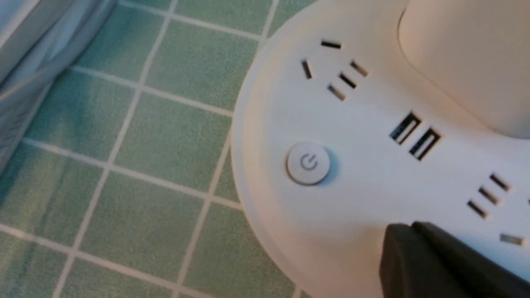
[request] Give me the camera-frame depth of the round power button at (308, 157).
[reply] approx. 5.2 inches
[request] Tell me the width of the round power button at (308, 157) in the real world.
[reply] approx. 0.6 inches
